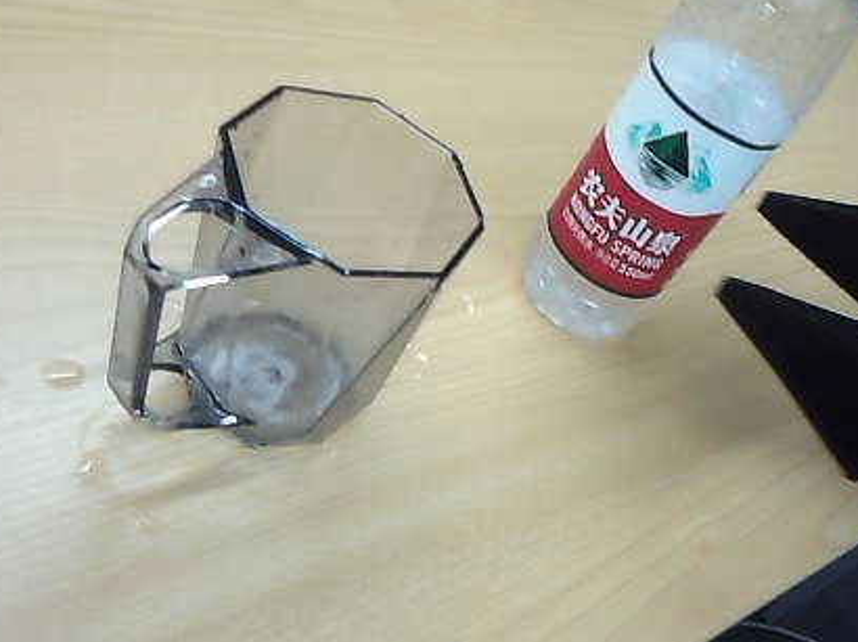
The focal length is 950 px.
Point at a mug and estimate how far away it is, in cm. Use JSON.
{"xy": [285, 272], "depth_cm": 25.9}
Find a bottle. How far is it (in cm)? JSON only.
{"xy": [714, 88], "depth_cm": 33.1}
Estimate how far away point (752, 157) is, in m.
0.35
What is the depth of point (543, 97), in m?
0.58
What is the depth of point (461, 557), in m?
0.34
